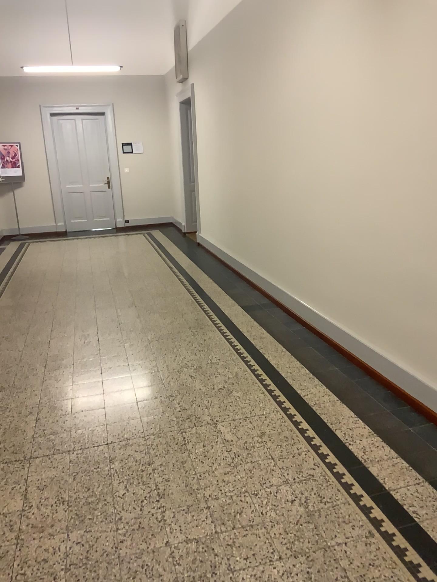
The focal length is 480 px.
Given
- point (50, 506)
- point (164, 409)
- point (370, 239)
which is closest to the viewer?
point (50, 506)

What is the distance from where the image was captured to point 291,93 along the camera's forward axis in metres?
4.10

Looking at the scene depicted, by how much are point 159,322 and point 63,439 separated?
1880mm

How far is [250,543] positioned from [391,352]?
5.37 feet

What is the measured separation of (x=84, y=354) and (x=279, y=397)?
1652 mm

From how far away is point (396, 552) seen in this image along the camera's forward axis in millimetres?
1856

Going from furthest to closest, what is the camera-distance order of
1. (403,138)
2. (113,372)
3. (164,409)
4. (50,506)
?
(113,372), (164,409), (403,138), (50,506)

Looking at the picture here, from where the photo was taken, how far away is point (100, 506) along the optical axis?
7.09 feet

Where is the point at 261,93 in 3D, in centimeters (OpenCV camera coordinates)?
(44, -190, 480)

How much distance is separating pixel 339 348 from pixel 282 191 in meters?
1.61

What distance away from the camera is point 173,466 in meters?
2.42

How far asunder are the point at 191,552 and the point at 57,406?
4.83 ft

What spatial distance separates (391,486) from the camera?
2195 millimetres

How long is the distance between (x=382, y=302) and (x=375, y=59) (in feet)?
4.91

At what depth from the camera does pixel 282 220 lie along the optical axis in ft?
15.0

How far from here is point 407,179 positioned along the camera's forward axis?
9.00ft

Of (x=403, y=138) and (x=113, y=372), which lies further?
(x=113, y=372)

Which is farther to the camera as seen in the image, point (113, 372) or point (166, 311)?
point (166, 311)

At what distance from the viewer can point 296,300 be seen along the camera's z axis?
175 inches

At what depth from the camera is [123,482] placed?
2318 mm

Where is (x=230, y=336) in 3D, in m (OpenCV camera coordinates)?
(0.10, 0.44, 4.07)

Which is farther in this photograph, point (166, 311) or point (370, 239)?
point (166, 311)

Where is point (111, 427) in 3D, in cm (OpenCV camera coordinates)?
(-61, 82, 279)
